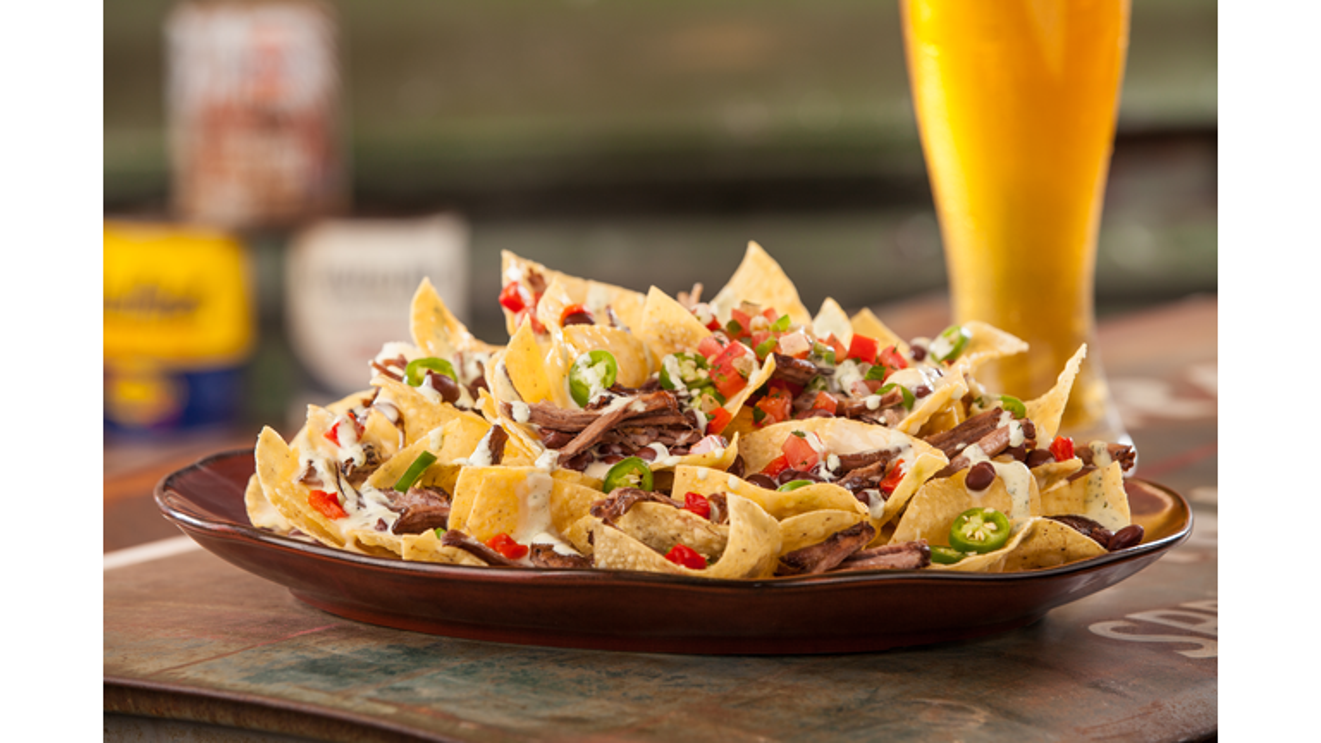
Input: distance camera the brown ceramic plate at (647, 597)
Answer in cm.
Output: 53.8 cm
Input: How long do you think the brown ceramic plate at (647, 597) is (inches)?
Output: 11.8 in
